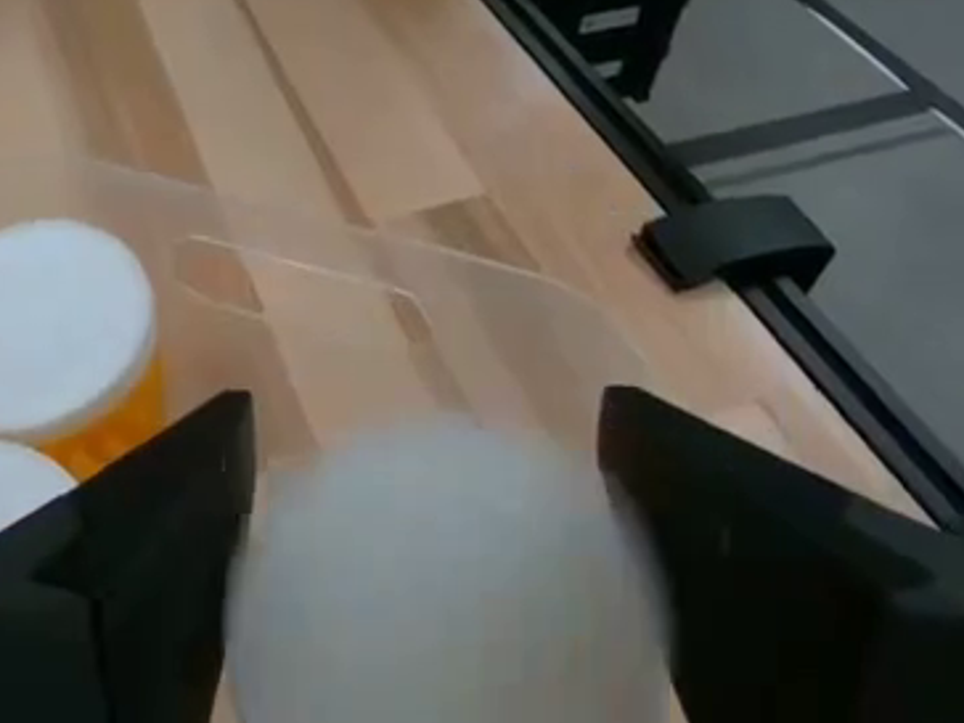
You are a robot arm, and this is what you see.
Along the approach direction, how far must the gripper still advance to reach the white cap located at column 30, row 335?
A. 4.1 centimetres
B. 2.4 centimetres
A

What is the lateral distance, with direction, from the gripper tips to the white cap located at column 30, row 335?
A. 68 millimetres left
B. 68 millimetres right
A

